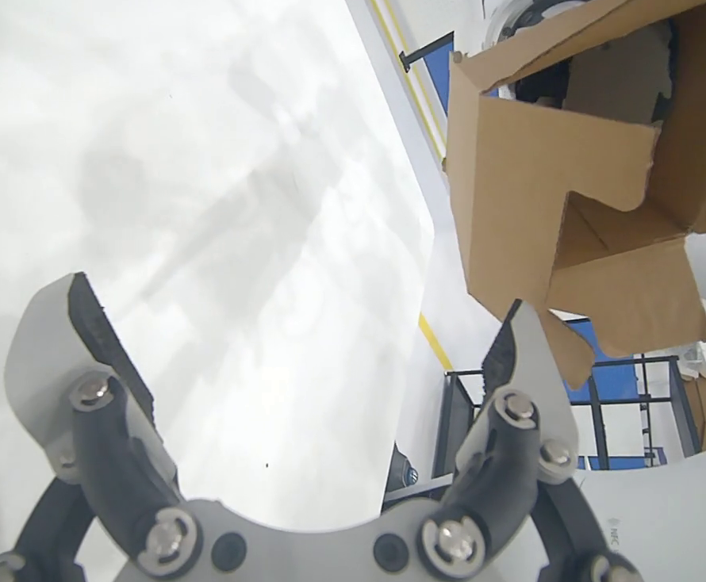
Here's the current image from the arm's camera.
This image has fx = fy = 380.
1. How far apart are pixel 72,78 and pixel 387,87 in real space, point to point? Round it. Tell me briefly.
In the real scene, pixel 72,78 and pixel 387,87 are separated by 255 centimeters, point to point.
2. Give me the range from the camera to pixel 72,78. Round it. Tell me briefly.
Looking through the camera, pixel 72,78 is about 18 centimeters away.
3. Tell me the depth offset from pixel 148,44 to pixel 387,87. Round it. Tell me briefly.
The camera's distance to pixel 387,87 is greater than its distance to pixel 148,44 by 219 centimeters.
